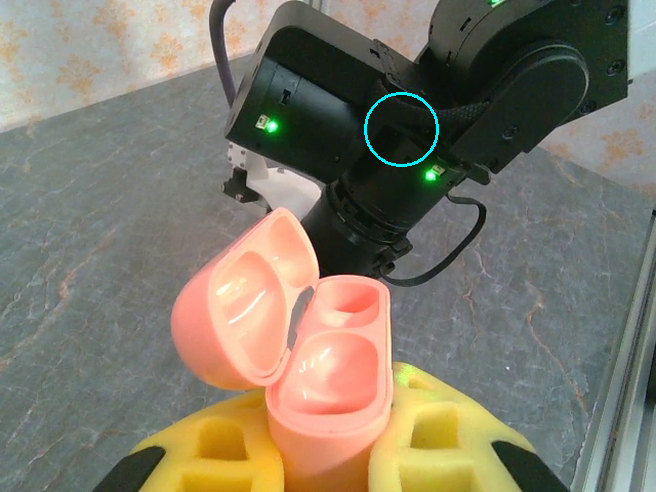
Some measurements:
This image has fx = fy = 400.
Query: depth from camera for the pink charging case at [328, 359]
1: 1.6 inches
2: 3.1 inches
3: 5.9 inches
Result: 2
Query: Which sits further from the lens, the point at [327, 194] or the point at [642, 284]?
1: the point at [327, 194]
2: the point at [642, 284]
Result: 2
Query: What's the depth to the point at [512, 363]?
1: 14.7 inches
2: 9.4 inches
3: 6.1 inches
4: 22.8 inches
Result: 1
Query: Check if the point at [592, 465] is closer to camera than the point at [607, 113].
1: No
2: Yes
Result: 2
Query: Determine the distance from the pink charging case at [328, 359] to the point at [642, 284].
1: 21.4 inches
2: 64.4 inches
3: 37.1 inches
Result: 1
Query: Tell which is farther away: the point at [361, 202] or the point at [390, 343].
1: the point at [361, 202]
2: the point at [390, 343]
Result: 1
